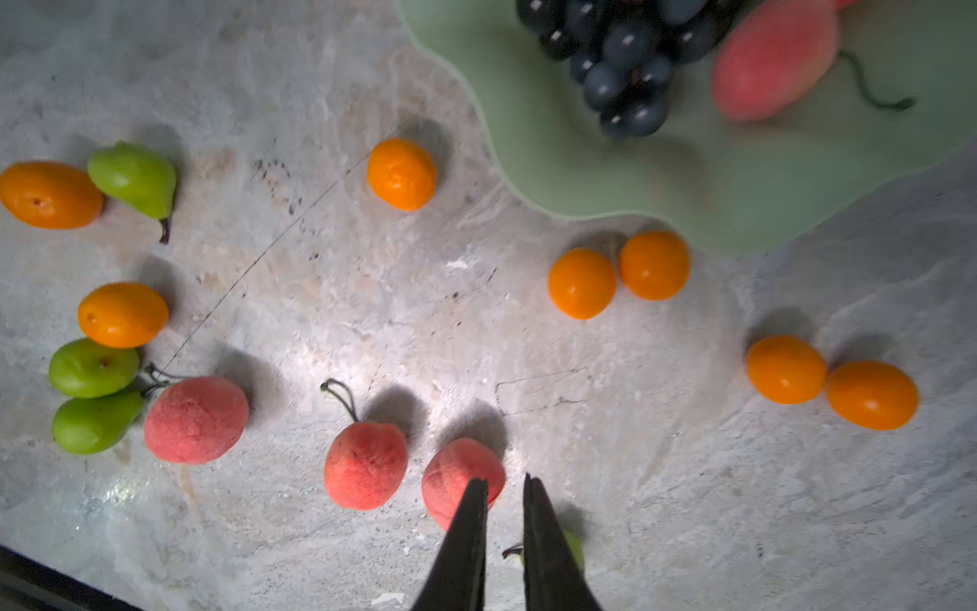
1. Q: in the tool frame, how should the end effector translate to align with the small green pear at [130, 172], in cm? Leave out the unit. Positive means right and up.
(-17.5, 6.5)
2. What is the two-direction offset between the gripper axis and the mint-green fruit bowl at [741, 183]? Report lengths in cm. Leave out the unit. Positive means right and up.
(9.8, 6.5)
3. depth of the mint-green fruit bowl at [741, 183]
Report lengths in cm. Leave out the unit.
13.8
